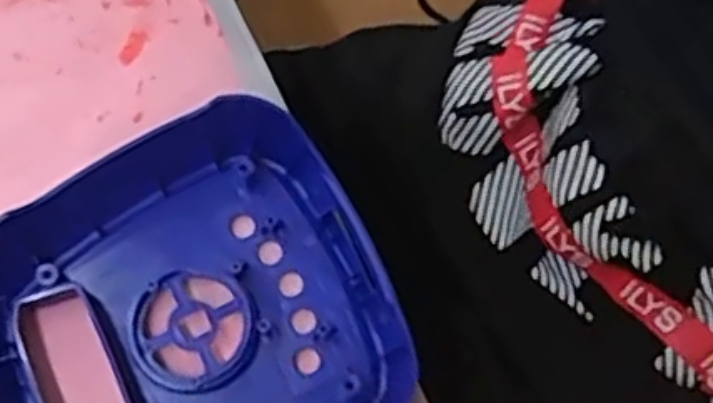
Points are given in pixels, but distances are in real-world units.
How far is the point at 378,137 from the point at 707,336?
218 mm

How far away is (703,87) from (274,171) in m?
0.208

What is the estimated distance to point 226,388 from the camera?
1.365ft

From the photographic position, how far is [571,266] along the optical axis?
561 millimetres

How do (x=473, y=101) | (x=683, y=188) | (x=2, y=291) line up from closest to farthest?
(x=2, y=291) → (x=683, y=188) → (x=473, y=101)

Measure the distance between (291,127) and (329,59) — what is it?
0.662ft

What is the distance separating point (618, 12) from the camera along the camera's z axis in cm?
48.3

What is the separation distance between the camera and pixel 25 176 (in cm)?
45.2

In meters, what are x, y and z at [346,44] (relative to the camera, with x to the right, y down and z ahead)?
(-0.007, -0.103, 0.632)

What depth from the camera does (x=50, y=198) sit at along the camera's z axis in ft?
1.373

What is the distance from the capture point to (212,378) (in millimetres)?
415

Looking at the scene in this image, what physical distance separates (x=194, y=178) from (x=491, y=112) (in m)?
0.191

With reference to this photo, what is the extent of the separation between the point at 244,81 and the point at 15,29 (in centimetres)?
12.1

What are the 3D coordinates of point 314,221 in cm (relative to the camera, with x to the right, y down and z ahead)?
(-2.0, 0.9, 44.6)

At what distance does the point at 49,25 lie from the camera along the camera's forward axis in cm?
48.5

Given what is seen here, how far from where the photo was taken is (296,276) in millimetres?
437

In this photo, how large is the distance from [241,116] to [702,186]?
0.743ft

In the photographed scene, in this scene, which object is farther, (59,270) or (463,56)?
(463,56)

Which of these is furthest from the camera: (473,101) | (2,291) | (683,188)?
(473,101)

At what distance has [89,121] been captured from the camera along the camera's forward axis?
1.532ft

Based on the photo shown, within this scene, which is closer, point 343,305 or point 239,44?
point 343,305

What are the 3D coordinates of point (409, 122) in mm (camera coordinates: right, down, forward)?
(32, -48, 581)

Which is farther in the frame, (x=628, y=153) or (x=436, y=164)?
(x=436, y=164)
